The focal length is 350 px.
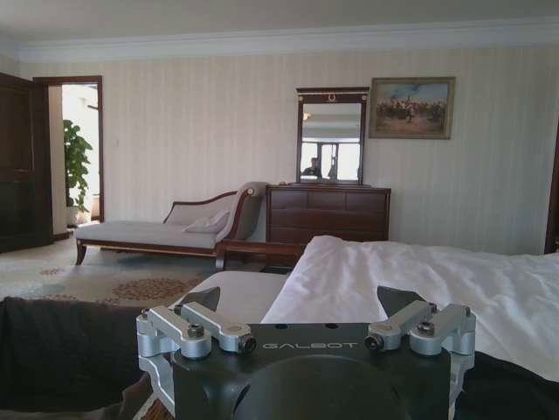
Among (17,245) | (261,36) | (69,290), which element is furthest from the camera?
(17,245)

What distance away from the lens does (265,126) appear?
3679 mm

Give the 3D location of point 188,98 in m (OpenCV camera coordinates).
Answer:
(-1.029, -1.280, 3.792)

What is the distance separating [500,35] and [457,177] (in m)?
1.373

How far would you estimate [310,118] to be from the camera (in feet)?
11.702

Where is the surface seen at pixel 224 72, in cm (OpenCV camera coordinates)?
(-61.9, -153.3, 370.4)

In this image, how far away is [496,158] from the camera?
333.4 centimetres

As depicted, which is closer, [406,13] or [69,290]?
[69,290]

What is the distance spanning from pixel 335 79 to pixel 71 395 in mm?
3482

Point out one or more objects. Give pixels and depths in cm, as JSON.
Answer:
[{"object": "dresser", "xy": [327, 215], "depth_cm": 318.3}, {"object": "chaise", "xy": [171, 230], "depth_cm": 335.6}]

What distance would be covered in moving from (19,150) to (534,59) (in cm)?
544.4

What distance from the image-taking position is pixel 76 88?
4.142 m

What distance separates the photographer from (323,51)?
11.542 ft

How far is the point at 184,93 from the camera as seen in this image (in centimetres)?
379.2

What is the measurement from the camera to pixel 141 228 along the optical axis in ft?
11.232

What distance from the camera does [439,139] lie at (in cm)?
340.6

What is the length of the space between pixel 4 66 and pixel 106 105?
1232mm

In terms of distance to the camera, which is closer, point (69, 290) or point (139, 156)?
point (69, 290)
